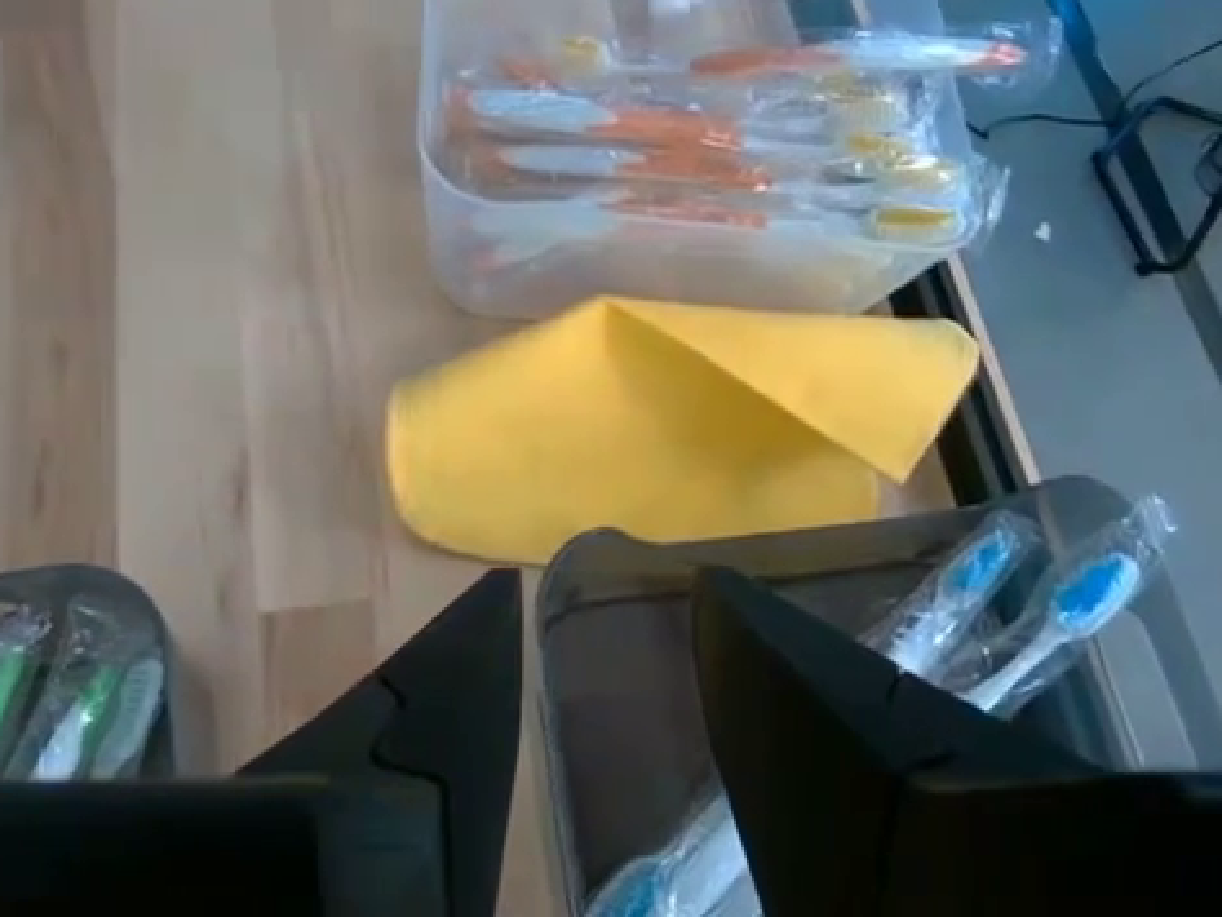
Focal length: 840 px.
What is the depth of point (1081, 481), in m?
0.264
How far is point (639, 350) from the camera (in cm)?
31.1
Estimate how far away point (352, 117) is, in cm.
35.7
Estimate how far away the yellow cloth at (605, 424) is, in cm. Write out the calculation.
Physical span ≈ 21.1 cm
Opposite edges: (389, 453), (970, 377)
Span in pixels = √((970 − 389)² + (453 − 377)²) = 586 px
Depth = focal length × physical span / span in pixels = 840 × 21.1 / 586 = 30.2 cm
